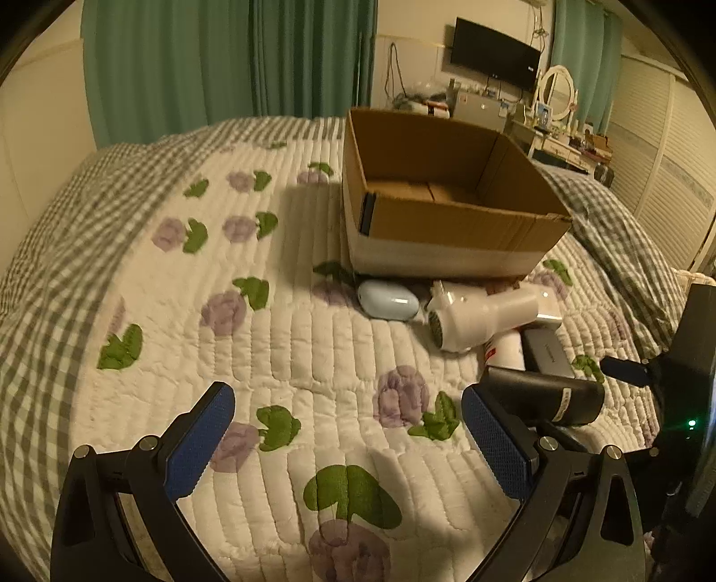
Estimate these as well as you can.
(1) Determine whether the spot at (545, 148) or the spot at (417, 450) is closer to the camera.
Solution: spot at (417, 450)
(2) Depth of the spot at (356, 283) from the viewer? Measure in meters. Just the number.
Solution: 0.261
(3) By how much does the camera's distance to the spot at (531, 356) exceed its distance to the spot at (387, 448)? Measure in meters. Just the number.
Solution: 0.052
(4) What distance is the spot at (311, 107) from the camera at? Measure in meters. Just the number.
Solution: 1.739
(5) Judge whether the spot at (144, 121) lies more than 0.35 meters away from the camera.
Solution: yes
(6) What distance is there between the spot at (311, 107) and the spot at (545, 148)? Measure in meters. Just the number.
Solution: 1.779
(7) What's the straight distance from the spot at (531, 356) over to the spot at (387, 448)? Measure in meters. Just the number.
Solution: 0.152
